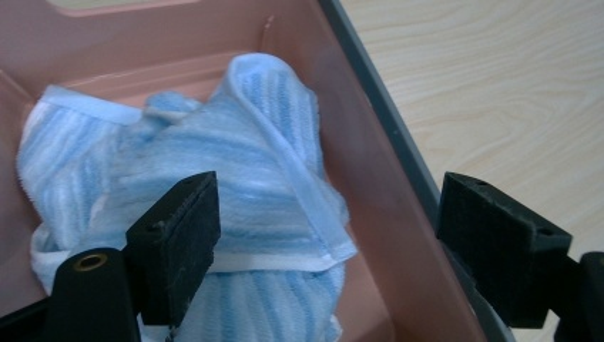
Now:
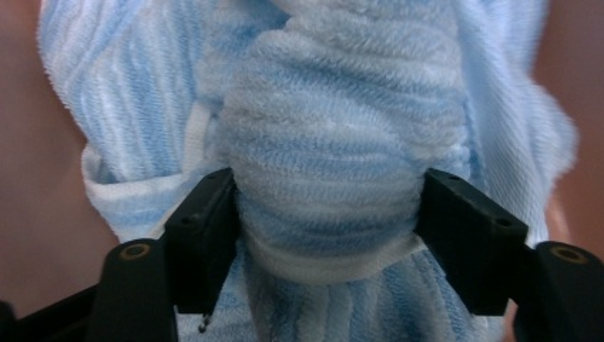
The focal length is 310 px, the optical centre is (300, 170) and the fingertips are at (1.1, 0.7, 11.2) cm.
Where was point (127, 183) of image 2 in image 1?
[66, 250]
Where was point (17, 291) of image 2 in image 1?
out of view
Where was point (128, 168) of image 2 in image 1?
[69, 240]
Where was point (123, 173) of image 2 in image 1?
[64, 243]
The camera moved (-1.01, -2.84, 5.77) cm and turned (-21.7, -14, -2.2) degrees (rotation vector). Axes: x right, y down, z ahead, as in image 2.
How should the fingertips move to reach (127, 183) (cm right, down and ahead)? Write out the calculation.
Same point in image 1: (66, 250)
Lens distortion: small
With the camera's turn undone = (66, 250) rotated by (21.7, 14, 2.2) degrees = (171, 121)
Shift in y = 121 - 183 = -62 px
Pixels from centre = 121 - 170 = -49 px
Depth = (focal length * move down - pixels from centre * move ahead) / shift = (310 * (-2.84) - (-49) * 5.77) / (-62) = (-880.4 - (-282.73)) / (-62) = -597.67 / (-62) = 9.6 cm
Right of the camera = (x - centre x) * depth / focal length = (127 - 300) * 9.6 / 310 = -5.4 cm
Down from the camera = (y - centre y) * depth / focal length = (183 - 170) * 9.6 / 310 = 0.4 cm
From the fingertips = (right, down, depth) - fingertips = (-5.4, 0.4, 9.6) - (1.1, 0.7, 11.2) = (-6.5, -0.3, -1.6) cm
Would the fingertips close on that exact spot? no
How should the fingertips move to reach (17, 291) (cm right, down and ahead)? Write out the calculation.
Same point in image 1: out of view, so can't triangulate
Estimated depth ~ 13.4 cm
Right of the camera ~ -12.4 cm
Down from the camera ~ 5.3 cm
From the fingertips = (right, down, depth) - fingertips = (-12.4, 5.3, 13.4) - (1.1, 0.7, 11.2) = (-13.5, 4.6, 2.2) cm
Would the fingertips close on that exact spot? no
